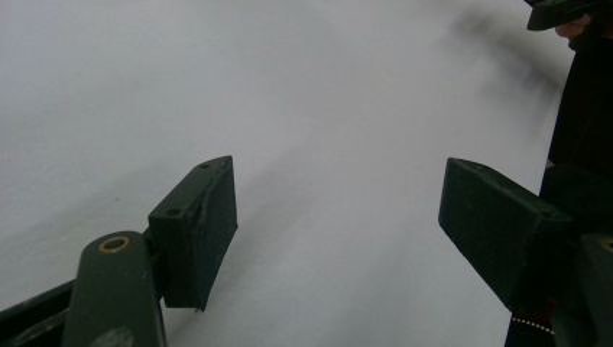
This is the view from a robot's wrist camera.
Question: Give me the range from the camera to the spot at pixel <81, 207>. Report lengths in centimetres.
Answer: about 12.2 cm

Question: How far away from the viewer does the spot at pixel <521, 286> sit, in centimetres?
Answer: about 7.3 cm

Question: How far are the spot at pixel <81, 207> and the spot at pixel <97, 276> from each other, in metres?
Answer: about 0.084 m

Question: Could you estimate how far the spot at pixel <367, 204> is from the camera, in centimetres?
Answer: about 17.7 cm

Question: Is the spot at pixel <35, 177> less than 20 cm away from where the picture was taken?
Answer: yes

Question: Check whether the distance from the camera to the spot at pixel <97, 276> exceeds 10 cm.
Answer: no

